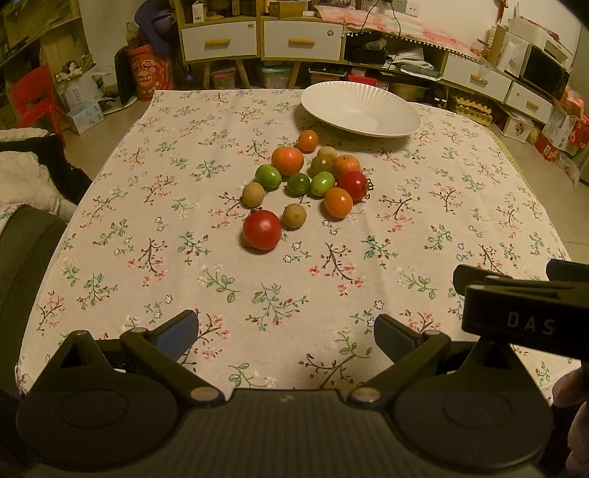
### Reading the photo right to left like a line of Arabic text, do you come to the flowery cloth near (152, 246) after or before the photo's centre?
after

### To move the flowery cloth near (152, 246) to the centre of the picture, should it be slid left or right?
right

